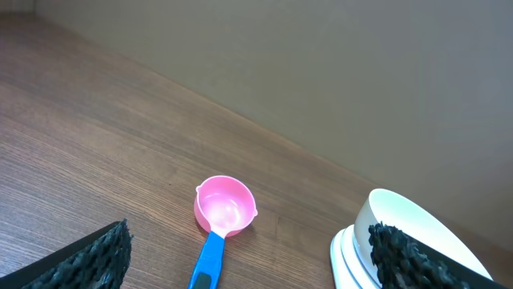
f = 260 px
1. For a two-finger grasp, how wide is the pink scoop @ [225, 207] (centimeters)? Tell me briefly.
The pink scoop @ [225, 207] measures 7.4 centimeters across.
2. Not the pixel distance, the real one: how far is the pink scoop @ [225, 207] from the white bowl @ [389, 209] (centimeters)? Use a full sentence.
The actual distance between the pink scoop @ [225, 207] and the white bowl @ [389, 209] is close to 24.4 centimeters.
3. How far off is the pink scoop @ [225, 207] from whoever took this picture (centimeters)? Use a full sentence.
The camera sees the pink scoop @ [225, 207] at a depth of 33.4 centimeters.
